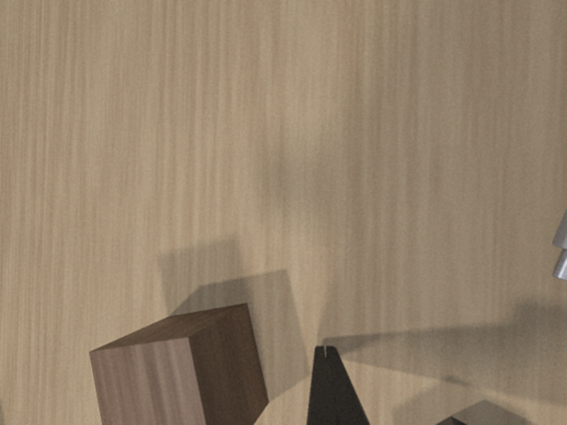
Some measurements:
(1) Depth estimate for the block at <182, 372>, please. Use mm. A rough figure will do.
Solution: roughly 80 mm
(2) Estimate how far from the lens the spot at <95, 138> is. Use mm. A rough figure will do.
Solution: roughly 132 mm
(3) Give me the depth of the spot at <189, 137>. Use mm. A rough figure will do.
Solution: roughly 117 mm
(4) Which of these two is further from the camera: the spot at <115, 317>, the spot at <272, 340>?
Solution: the spot at <115, 317>
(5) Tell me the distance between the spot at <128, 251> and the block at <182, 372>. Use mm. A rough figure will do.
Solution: roughly 63 mm
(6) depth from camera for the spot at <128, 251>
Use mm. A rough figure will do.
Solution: roughly 126 mm
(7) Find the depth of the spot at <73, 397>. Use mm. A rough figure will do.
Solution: roughly 136 mm
